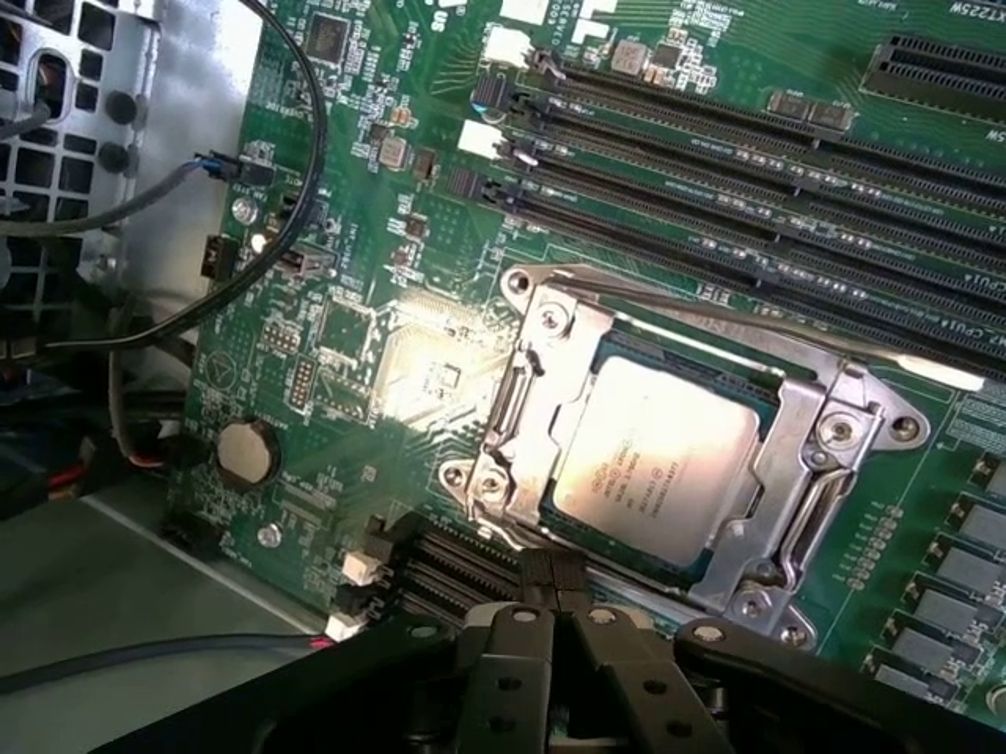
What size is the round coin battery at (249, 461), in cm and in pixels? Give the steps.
True size ~ 2.1 cm
Edges: (241, 418), (254, 485)
Apparent size = sqrt((254 - 241)**2 + (485 - 418)**2) = 68 px
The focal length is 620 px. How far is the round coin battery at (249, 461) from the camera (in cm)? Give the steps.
Distance = focal length * true size / apparent size = 620 * 2.1 / 68 = 19.1 cm
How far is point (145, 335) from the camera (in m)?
0.157
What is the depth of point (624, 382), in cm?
14.6
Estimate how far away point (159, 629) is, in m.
0.171
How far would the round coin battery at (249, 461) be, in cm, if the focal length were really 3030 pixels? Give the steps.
Distance = focal length * true size / apparent size = 3030 * 2.1 / 68 = 93.6 cm
